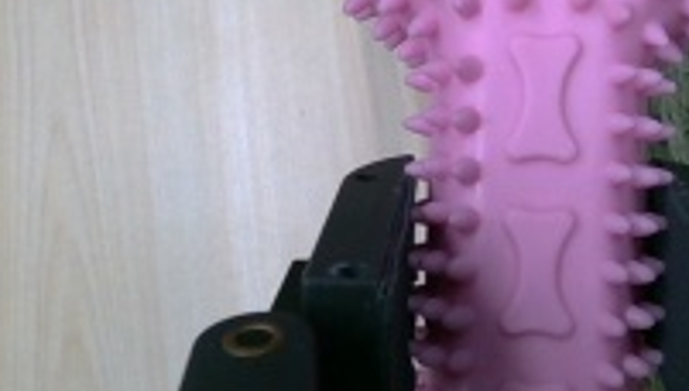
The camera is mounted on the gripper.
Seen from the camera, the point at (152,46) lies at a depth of 31.1 centimeters.
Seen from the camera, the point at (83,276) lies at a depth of 30.6 centimeters.
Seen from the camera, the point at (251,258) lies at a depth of 29.0 centimeters.
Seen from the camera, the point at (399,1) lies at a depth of 7.7 centimeters.
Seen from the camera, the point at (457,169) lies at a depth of 7.5 centimeters.
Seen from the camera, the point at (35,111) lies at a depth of 32.0 centimeters.
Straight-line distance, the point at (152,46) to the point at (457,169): 25.8 centimeters.
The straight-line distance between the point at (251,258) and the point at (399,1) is 22.1 centimeters.
